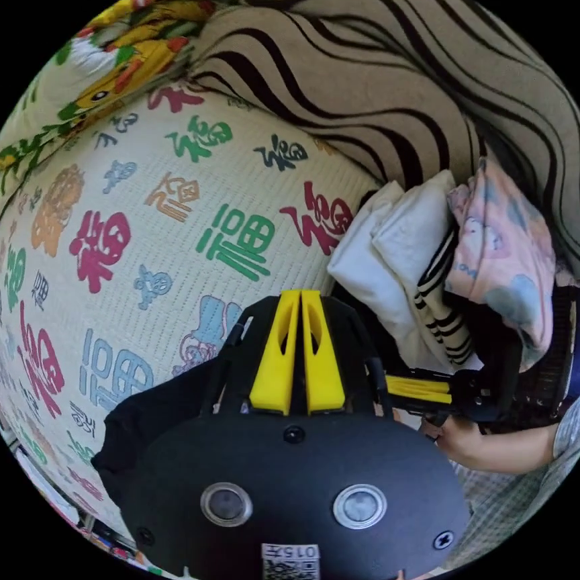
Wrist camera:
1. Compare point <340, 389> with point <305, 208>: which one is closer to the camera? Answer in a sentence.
Point <340, 389> is nearer the lens.
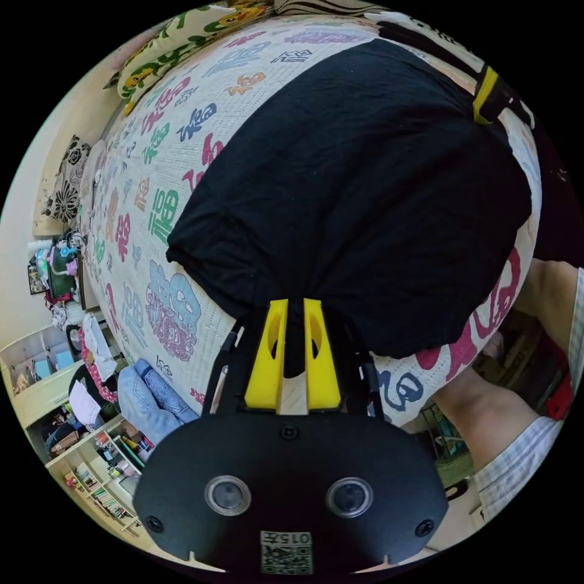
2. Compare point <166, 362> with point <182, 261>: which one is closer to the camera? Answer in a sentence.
Point <182, 261> is nearer the lens.
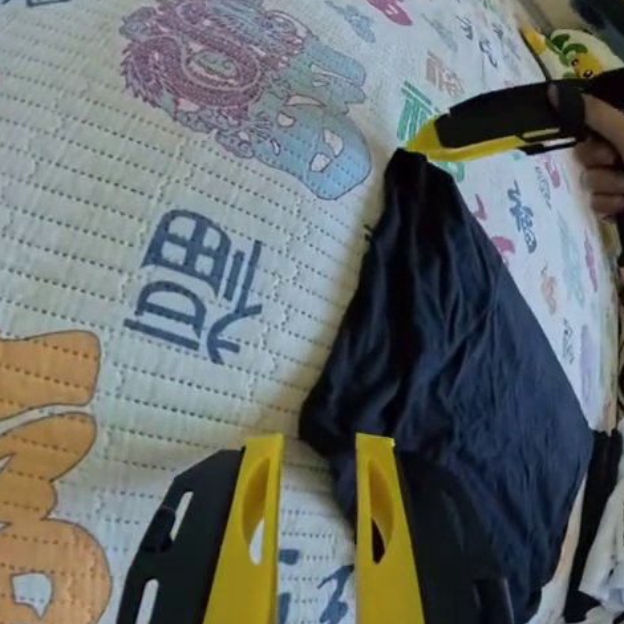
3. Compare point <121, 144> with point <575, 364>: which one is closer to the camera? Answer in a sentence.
Point <121, 144> is nearer the lens.
